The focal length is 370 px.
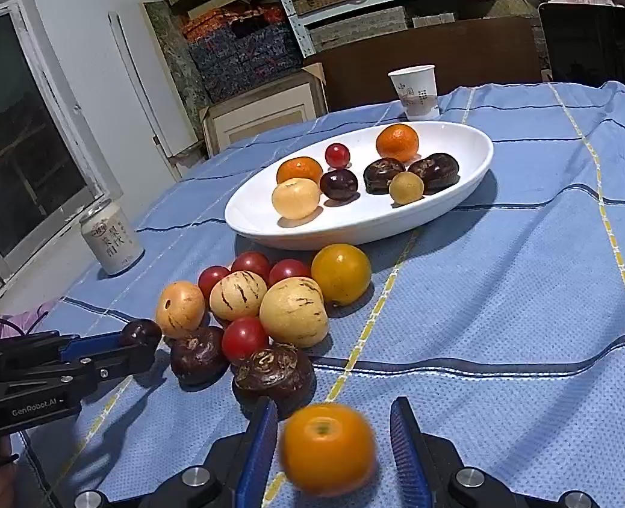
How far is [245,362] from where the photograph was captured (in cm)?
18.8

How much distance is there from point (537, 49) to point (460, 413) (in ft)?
4.510

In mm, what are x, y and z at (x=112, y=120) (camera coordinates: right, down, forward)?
(-854, -605, 1365)

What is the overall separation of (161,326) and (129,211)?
1406mm

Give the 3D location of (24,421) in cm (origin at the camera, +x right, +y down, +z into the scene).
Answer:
(-14.5, 7.3, 12.8)

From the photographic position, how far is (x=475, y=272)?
0.214 metres

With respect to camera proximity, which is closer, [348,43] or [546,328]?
[546,328]

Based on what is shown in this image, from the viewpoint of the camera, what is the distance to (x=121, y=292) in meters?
0.395

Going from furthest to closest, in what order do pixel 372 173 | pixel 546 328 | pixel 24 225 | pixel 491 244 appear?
pixel 24 225 > pixel 372 173 > pixel 491 244 > pixel 546 328

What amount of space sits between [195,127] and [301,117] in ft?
1.967

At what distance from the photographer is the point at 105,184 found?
140.9cm

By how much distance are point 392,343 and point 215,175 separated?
21.82 inches

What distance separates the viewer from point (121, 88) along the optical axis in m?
1.375

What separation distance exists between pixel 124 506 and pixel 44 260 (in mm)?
1442

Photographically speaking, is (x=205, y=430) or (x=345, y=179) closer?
(x=205, y=430)

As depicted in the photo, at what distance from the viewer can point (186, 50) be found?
63.99 inches

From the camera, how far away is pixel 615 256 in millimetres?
178

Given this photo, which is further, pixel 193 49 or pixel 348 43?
pixel 193 49

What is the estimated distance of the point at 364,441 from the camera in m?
0.111

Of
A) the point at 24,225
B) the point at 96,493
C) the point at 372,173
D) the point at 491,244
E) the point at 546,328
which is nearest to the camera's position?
the point at 96,493

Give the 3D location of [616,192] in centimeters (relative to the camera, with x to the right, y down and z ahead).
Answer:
(24.6, -6.3, 22.7)

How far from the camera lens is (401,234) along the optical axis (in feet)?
0.909

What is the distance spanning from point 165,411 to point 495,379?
0.630 feet
